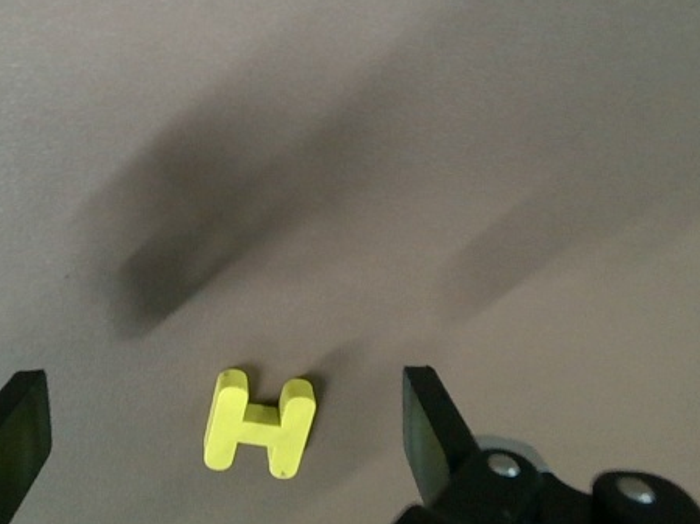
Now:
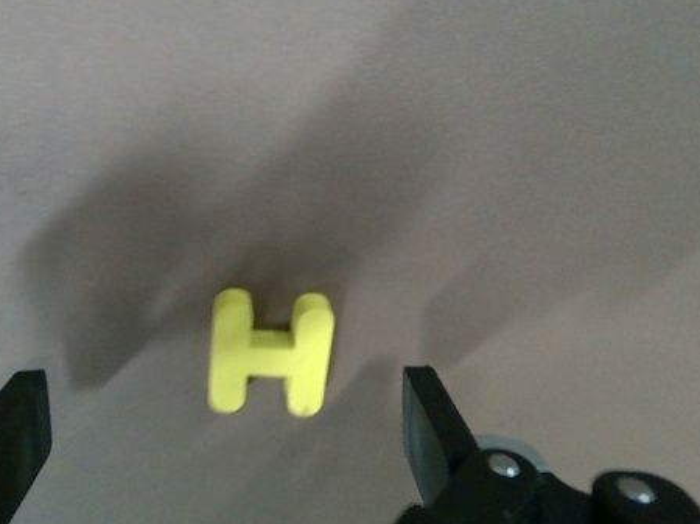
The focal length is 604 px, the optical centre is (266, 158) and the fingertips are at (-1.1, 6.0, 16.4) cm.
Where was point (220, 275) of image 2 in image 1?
[224, 351]
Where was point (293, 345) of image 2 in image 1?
[279, 422]
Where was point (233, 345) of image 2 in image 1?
[228, 418]
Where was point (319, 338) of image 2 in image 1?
[302, 417]
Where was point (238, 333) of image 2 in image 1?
[233, 409]
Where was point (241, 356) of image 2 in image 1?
[234, 428]
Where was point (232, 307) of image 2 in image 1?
[232, 387]
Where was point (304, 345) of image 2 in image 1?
[288, 423]
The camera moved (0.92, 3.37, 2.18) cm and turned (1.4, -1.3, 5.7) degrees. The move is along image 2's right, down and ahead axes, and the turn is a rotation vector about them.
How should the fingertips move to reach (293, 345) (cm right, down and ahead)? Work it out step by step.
In image 1: (279, 422)
Lens distortion: small
Corrected for the turn = (279, 422) rotated by (-1.4, 1.3, -5.7) degrees = (320, 437)
Parallax in y = 437 - 345 = 92 px
Pixels from centre = 437 - 158 = 279 px
Depth = (focal length × move down - pixels from centre × move ahead) / parallax = (604 × 3.37 - 279 × 2.18) / 92 = (2035.48 - 608.22) / 92 = 1427.26 / 92 = 15.5 cm
Right of the camera = (x - centre x) × depth / focal length = (293 - 266) × 15.5 / 604 = 0.7 cm
Down from the camera = (y - centre y) × depth / focal length = (345 - 158) × 15.5 / 604 = 4.8 cm
From the fingertips = (right, down, depth) - fingertips = (0.7, 4.8, 15.5) - (-1.1, 6.0, 16.4) = (1.8, -1.2, -0.9) cm
Between the fingers? maybe
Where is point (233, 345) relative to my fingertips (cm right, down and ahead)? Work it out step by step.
In image 1: (228, 418)
Lens distortion: small
Corrected for the turn = (228, 418) rotated by (-1.4, 1.3, -5.7) degrees = (268, 437)
Parallax in y = 437 - 345 = 92 px
Pixels from centre = 437 - 158 = 279 px
Depth = (focal length × move down - pixels from centre × move ahead) / parallax = (604 × 3.37 - 279 × 2.18) / 92 = (2035.48 - 608.22) / 92 = 1427.26 / 92 = 15.5 cm
Right of the camera = (x - centre x) × depth / focal length = (233 - 266) × 15.5 / 604 = -0.8 cm
Down from the camera = (y - centre y) × depth / focal length = (345 - 158) × 15.5 / 604 = 4.8 cm
From the fingertips = (right, down, depth) - fingertips = (-0.8, 4.8, 15.5) - (-1.1, 6.0, 16.4) = (0.3, -1.2, -0.9) cm
Between the fingers? maybe
